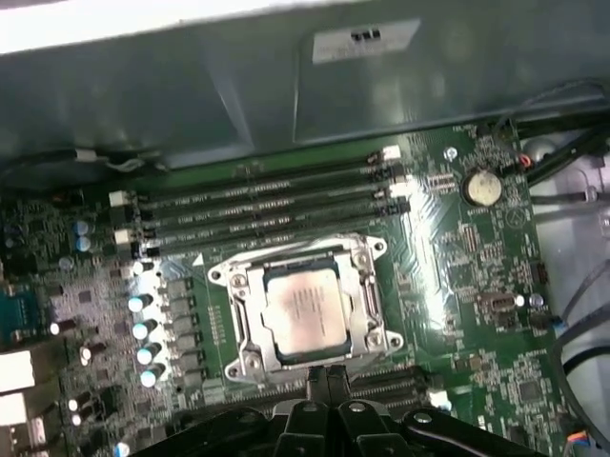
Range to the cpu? The camera is 21.1 centimeters from the cpu.
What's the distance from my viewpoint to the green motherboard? Estimated at 22.4 centimeters.
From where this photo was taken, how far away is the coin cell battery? Close to 21.9 centimeters.
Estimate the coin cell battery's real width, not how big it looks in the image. 2.4 centimeters
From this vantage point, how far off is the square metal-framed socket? Maybe 21.3 centimeters.
